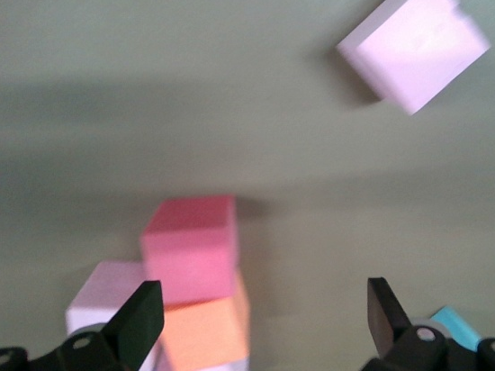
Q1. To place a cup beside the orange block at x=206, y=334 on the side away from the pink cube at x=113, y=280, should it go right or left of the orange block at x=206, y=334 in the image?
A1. right

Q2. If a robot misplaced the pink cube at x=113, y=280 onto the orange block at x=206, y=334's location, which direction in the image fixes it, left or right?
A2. left

